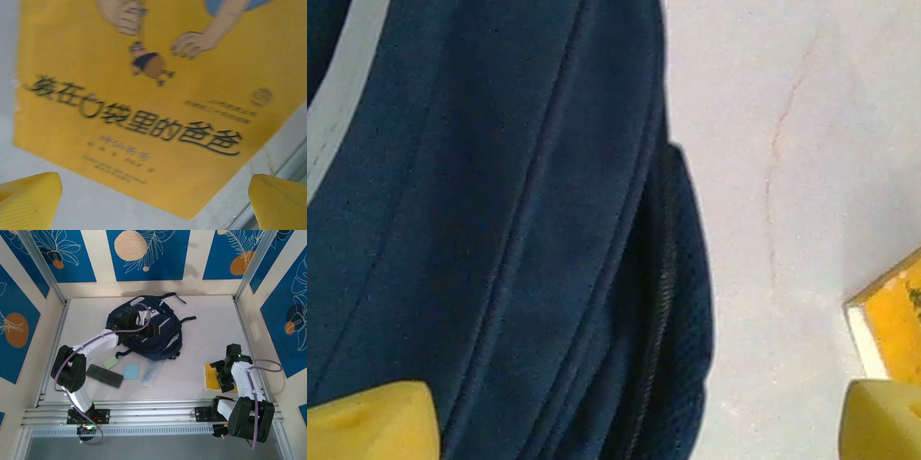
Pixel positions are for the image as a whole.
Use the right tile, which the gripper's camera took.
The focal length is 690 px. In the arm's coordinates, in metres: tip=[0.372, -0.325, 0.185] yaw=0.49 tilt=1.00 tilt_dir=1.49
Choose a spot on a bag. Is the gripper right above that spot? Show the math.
Bag: pixel (420, 94)
Spot straight below the gripper: (313, 410)
Error right in the picture ≈ -0.002 m
Error up in the picture ≈ 0.081 m
Picture right, in the arm's axes = (cos(yaw), sin(yaw)) = (cos(0.49), sin(0.49)) = (0.882, 0.471)
Picture up, in the arm's axes = (-sin(yaw), cos(yaw)) = (-0.471, 0.882)
Move = error right × picture right + error up × picture up = -0.002 × (0.882, 0.471) + 0.081 × (-0.471, 0.882) = (-0.040, 0.071) m
Goal = tip + move = (0.372, -0.325) + (-0.040, 0.071) = (0.332, -0.254) m
Length of the move = √((-0.040)² + 0.071²) = 0.081 m
Lined up (within 0.02 m)? 0.081 ≥ 0.02, so no
